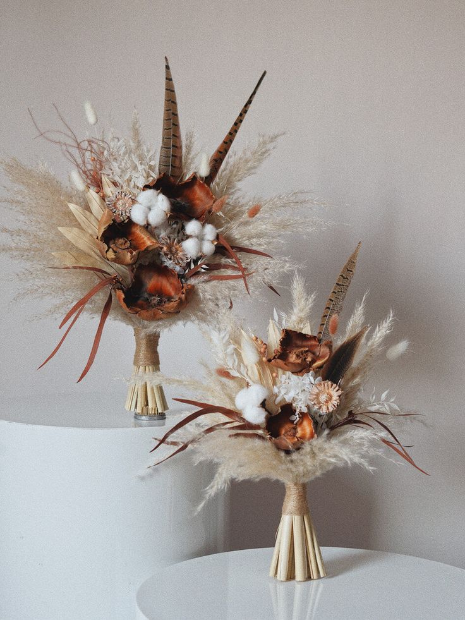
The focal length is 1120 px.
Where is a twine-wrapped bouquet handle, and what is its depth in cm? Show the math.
Pixel: (296, 540)
Opposite edges: (295, 482), (297, 581)
Apparent size = √((297 − 295)² + (581 − 482)²) = 99 px
True size ≈ 12.8 cm
Depth = focal length × true size ÷ apparent size = 1120 × 12.8 ÷ 99 = 144.8 cm
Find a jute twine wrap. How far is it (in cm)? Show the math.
Pixel: (146, 348)
Opposite edges: (144, 330), (148, 365)
Apparent size = √((148 − 144)² + (365 − 330)²) = 35 px
True size ≈ 5.2 cm
Depth = focal length × true size ÷ apparent size = 1120 × 5.2 ÷ 35 = 166.4 cm
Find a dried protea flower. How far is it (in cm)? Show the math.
Pixel: (153, 292)
Opposite edges: (116, 296), (191, 288)
Apparent size = √((191 − 116)² + (296 − 288)²) = 75 px
True size ≈ 10.4 cm
Depth = focal length × true size ÷ apparent size = 1120 × 10.4 ÷ 75 = 155.3 cm
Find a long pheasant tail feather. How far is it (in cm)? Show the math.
Pixel: (170, 133)
Opposite edges: (167, 58), (172, 176)
Apparent size = √((172 − 167)² + (176 − 58)²) = 118 px
True size ≈ 16.0 cm
Depth = focal length × true size ÷ apparent size = 1120 × 16.0 ÷ 118 = 151.9 cm
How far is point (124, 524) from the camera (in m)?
1.53
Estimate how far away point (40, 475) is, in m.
1.53
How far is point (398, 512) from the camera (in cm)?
189.9
